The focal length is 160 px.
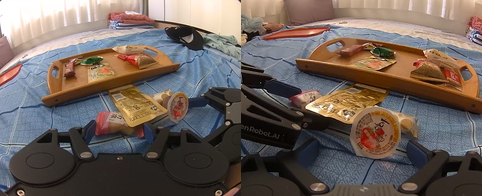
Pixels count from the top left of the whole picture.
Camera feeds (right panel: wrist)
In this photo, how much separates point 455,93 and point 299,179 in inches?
9.11

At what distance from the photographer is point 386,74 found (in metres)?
0.24

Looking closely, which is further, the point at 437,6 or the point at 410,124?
the point at 437,6

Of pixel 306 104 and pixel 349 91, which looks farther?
pixel 349 91

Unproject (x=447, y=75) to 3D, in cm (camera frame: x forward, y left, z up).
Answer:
(28.2, -17.2, 4.8)

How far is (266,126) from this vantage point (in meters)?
0.09

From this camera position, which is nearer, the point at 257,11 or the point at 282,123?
the point at 282,123

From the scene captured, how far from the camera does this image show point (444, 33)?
1159 mm

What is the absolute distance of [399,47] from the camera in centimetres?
44.3

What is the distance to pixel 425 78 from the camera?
0.771 feet

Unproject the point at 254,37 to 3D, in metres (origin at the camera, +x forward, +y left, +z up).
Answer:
(0.785, 0.692, 0.399)

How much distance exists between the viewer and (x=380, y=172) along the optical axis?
0.12 meters

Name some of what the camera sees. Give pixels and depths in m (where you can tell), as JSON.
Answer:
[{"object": "wooden tray", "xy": [366, 76], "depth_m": 0.259}, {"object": "biscuit pack", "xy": [406, 121], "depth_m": 0.168}, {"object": "pillow", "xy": [309, 5], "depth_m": 1.320}, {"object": "strawberry jelly cup", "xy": [376, 131], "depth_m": 0.138}, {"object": "orange tray", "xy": [297, 32]}]

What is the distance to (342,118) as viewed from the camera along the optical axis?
0.16 m

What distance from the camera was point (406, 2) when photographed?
135.9 centimetres

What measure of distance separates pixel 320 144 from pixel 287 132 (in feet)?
0.20

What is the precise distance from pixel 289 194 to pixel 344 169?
0.279 feet

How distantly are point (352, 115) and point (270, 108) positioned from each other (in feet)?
0.28
